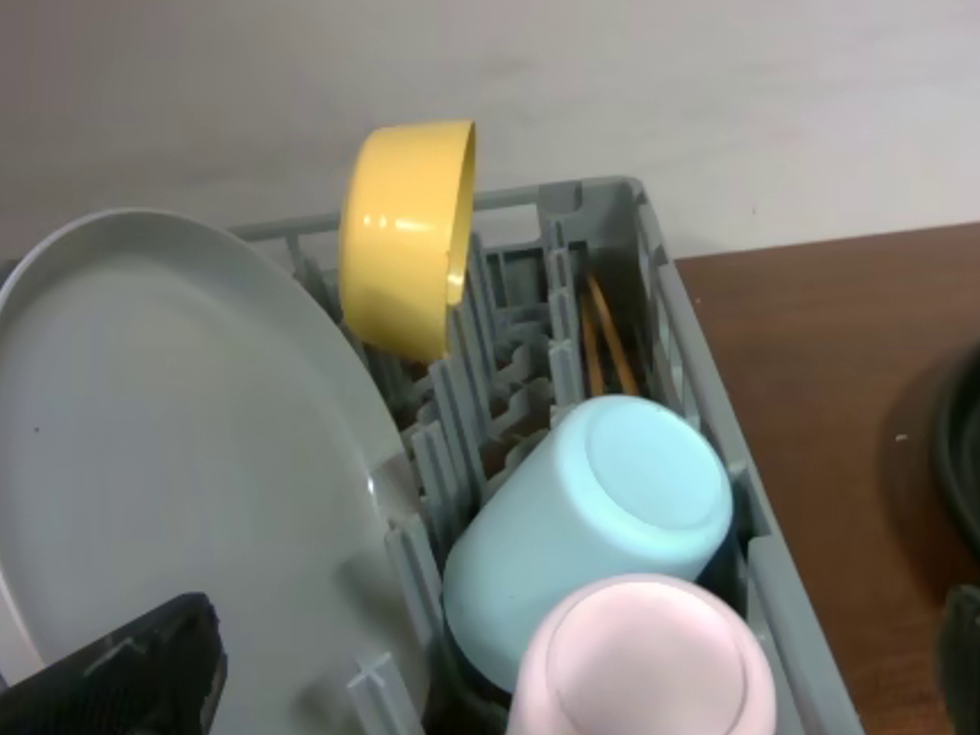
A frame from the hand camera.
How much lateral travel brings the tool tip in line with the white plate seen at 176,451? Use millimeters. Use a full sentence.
The arm's lateral step to align the jaws with the white plate seen at 176,451 is 121 mm to the left.
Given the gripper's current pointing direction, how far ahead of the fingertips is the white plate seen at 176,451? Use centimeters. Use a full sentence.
To be level with the white plate seen at 176,451, the gripper must still advance 11.6 cm.
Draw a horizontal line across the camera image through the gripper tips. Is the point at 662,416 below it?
No.
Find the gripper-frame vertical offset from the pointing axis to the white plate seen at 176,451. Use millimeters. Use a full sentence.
The gripper's vertical error to the white plate seen at 176,451, expressed in its own frame, is 47 mm down.
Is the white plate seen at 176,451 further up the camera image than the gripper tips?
Yes.
